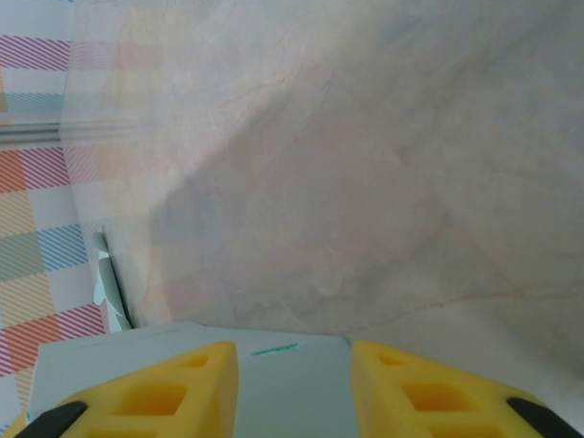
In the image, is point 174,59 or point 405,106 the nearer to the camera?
point 405,106

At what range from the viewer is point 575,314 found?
8.2cm

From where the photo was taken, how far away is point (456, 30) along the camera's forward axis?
0.296 ft

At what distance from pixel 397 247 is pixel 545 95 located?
56 millimetres

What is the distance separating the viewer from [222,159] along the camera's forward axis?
200 mm

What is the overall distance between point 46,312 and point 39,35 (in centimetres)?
53.1

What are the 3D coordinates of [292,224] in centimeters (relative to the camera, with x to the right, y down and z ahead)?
(0.0, 0.2, 16.0)

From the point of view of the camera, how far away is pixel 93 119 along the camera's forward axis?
448 mm

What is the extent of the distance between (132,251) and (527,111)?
1.329ft

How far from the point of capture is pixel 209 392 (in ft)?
0.219

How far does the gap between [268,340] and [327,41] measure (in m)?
0.127

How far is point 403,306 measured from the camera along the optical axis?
12.0 cm

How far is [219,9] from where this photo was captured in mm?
174

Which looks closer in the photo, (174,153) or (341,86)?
(341,86)

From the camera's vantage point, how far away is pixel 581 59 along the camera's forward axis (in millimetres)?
73

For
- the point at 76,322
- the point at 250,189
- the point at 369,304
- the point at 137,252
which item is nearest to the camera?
the point at 369,304

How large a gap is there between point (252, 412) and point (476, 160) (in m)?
0.100

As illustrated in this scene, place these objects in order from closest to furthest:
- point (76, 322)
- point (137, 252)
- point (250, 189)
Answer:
point (250, 189) < point (137, 252) < point (76, 322)

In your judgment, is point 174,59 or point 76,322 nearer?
point 174,59

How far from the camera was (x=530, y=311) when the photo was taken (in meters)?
0.089

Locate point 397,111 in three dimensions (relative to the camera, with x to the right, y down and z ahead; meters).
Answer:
(0.030, -0.031, 0.108)

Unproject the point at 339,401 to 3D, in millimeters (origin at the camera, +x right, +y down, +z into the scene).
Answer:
(15, 60, 123)

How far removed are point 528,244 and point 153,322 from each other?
0.384 meters
